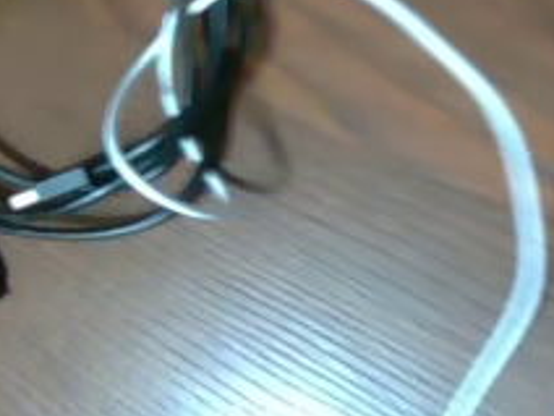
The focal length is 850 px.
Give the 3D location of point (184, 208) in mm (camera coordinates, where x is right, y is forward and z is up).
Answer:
(-30, 282, -1)

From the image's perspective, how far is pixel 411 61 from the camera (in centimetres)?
25.3

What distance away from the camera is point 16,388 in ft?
1.023

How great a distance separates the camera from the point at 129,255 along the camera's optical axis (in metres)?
0.292

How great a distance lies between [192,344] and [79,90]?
95 mm

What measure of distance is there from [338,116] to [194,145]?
0.153 feet

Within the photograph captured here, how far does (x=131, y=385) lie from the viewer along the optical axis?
11.50 inches

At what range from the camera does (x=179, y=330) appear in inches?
11.19

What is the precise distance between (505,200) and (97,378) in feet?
0.502

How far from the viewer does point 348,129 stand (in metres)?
0.260

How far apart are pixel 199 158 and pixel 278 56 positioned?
1.59 inches

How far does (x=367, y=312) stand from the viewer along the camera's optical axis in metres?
0.258

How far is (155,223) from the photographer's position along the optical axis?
28.7 cm

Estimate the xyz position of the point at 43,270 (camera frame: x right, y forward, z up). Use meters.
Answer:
(-0.083, 0.306, -0.023)

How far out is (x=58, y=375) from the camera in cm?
30.4

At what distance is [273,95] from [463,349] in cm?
9.8

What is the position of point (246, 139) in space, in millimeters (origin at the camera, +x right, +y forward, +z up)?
(-9, 274, 21)

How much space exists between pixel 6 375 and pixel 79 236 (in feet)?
0.206

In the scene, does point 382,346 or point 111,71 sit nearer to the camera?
point 382,346

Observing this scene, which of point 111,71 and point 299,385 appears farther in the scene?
point 111,71
